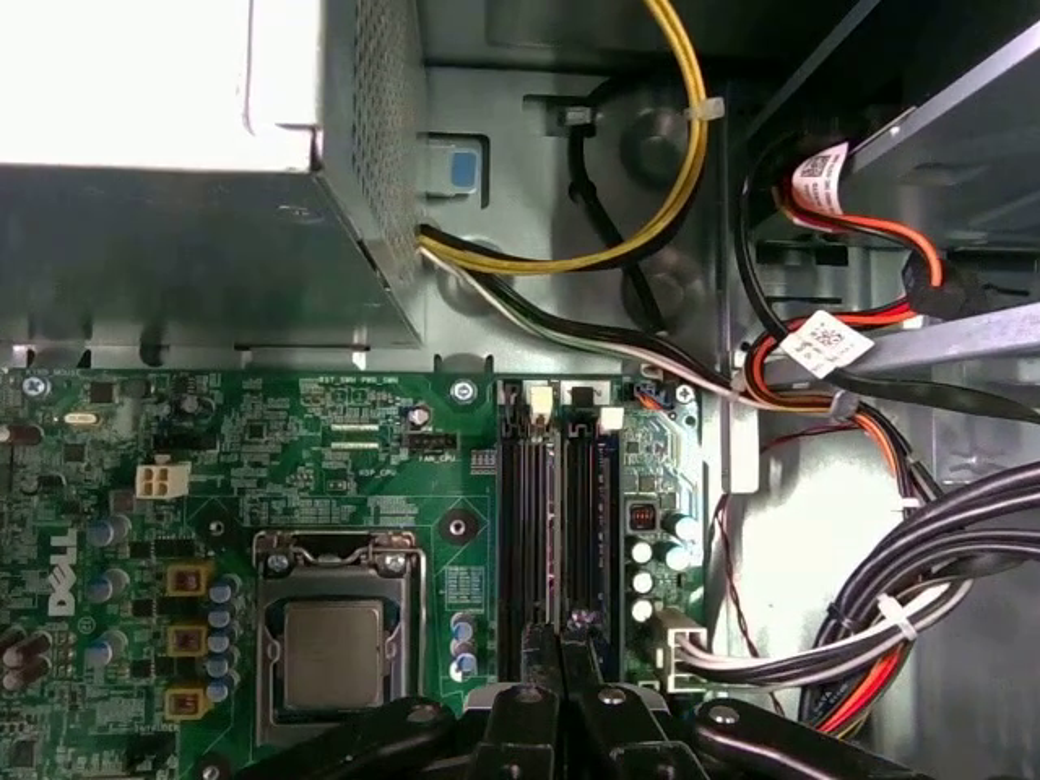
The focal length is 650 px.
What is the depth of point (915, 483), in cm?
17.9
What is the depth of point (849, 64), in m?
0.162
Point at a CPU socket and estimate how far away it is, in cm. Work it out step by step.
Location: (342, 597)
Endpoints: (257, 639), (424, 639)
Apparent span = 424 - 257 = 167 px
Real span ≈ 5.1 cm
Depth = focal length × real span / apparent span = 650 × 5.1 / 167 = 19.9 cm
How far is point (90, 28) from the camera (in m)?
0.066
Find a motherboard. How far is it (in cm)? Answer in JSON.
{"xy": [251, 556], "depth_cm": 20.0}
